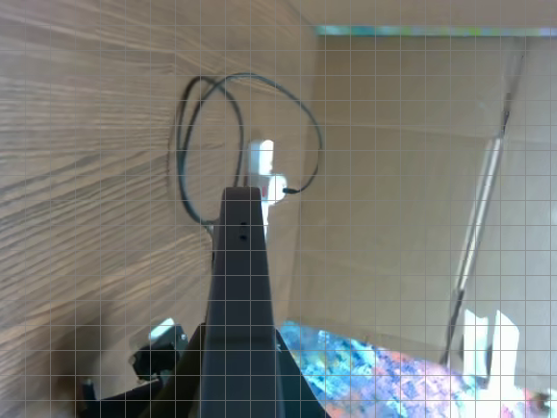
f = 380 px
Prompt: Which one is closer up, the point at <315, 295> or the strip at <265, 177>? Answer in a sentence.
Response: Comparing how far the point at <315, 295> and the strip at <265, 177> are from the camera, the nearer is the strip at <265, 177>.

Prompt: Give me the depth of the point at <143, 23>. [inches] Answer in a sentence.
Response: The picture puts the point at <143, 23> at a depth of 13.9 inches.

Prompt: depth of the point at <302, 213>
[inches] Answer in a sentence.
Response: The camera is separated from the point at <302, 213> by 42.0 inches.

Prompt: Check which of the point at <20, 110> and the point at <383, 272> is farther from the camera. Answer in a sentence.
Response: Of the two, the point at <20, 110> and the point at <383, 272>, the farther is the point at <383, 272>.

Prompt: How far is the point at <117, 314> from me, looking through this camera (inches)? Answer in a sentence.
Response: Along the camera's viewing axis, the point at <117, 314> is 15.1 inches out.

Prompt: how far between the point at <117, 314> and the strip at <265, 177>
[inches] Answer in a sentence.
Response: The segment joining the point at <117, 314> and the strip at <265, 177> has a length of 13.6 inches.

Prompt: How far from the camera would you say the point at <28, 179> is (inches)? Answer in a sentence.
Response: From the viewpoint of this photo, the point at <28, 179> is 10.3 inches away.

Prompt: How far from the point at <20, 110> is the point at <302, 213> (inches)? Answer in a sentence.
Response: As the crow flies, the point at <302, 213> to the point at <20, 110> is 33.8 inches.

